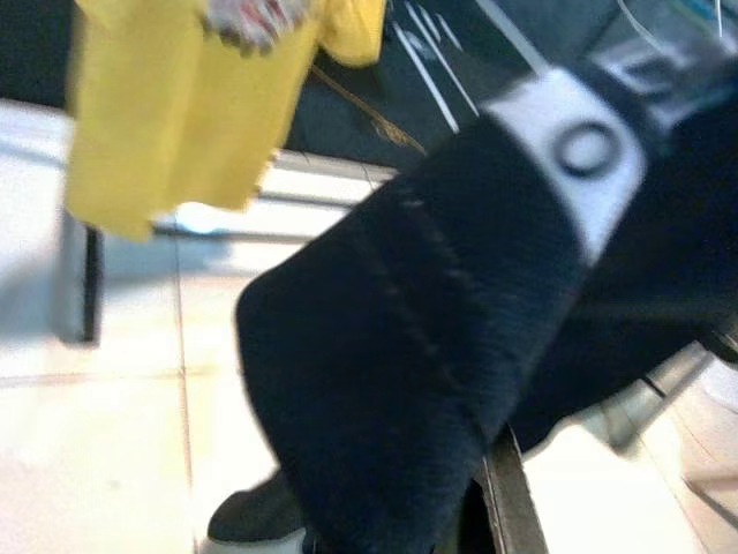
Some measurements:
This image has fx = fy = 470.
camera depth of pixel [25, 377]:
68.3 centimeters
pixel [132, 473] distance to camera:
67.4 centimeters
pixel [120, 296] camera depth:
80.0 centimeters
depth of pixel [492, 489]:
6.7 centimeters
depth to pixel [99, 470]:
65.8 centimeters
